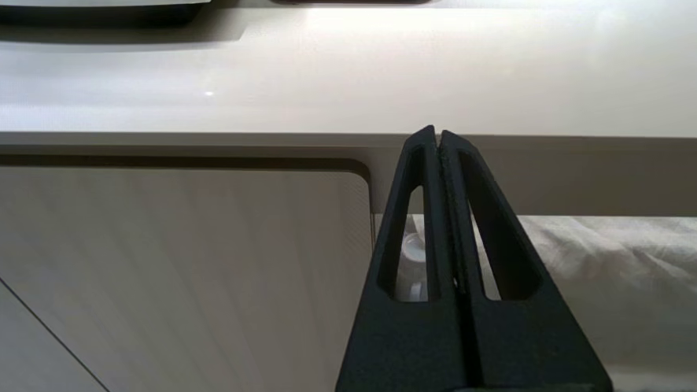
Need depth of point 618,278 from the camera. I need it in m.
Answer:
Maybe 0.701 metres.
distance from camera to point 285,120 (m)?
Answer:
Estimated at 0.418 metres.
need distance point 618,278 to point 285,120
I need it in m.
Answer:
Approximately 0.549 metres.
